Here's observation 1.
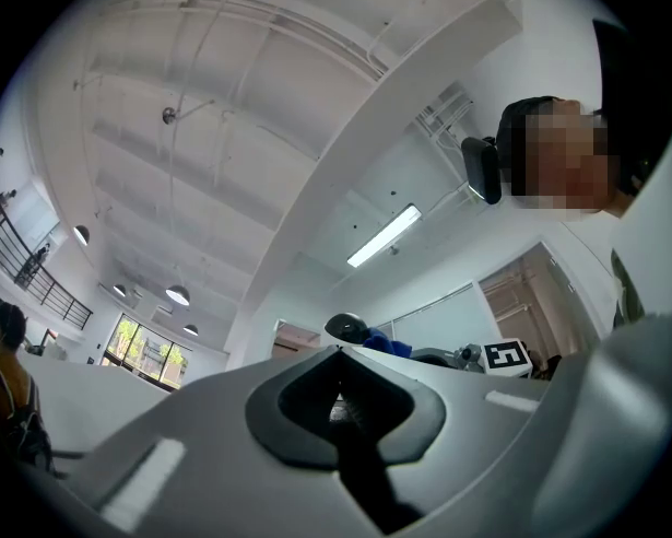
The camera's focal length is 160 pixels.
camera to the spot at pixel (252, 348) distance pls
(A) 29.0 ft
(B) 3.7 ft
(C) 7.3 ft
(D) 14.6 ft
C
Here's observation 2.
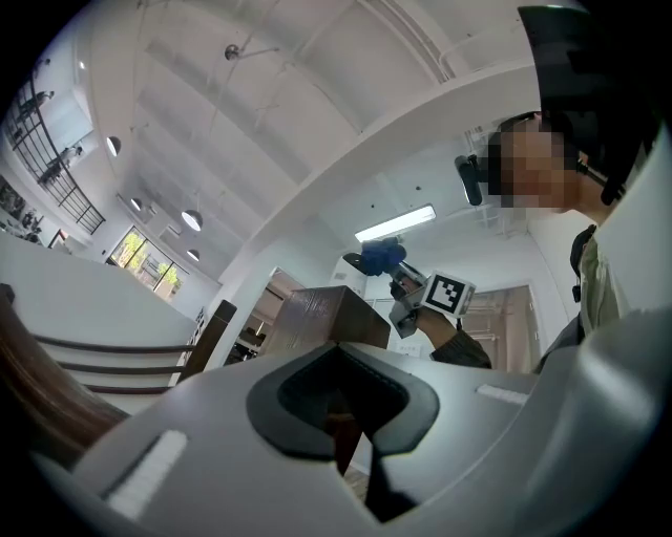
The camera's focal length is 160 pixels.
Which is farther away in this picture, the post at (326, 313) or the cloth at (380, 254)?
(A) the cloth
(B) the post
A
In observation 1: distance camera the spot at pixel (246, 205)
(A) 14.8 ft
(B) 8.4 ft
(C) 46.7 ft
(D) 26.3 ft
B
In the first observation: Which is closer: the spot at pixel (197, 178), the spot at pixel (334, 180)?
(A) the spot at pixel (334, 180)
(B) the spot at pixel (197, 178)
A
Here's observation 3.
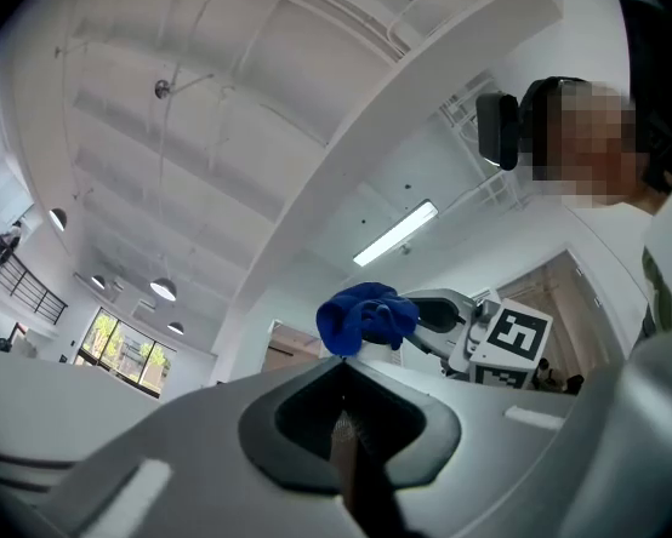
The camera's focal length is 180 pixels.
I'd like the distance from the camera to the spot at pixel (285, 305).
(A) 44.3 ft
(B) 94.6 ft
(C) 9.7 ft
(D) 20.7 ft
C
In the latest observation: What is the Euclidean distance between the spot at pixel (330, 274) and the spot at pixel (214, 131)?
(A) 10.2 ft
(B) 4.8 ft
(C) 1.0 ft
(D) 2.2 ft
A
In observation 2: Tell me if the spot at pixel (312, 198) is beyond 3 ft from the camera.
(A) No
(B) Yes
B
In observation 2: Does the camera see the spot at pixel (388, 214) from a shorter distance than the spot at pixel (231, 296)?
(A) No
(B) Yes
A
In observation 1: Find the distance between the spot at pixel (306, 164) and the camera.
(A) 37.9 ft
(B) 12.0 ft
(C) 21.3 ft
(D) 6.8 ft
D
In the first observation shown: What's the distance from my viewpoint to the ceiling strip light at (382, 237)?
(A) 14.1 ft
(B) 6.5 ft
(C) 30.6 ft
B
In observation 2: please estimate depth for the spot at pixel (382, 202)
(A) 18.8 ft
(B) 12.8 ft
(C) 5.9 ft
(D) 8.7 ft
D
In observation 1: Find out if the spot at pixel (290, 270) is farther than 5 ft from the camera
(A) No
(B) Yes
B
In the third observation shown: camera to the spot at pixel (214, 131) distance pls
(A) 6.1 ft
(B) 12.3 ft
A
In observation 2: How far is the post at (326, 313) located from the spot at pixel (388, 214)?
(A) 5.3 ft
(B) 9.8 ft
B
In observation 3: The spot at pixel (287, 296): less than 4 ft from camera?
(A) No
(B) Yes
A
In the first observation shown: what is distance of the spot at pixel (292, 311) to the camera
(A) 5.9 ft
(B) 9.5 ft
B
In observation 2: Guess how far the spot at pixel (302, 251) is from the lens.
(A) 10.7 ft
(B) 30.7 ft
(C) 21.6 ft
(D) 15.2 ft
A
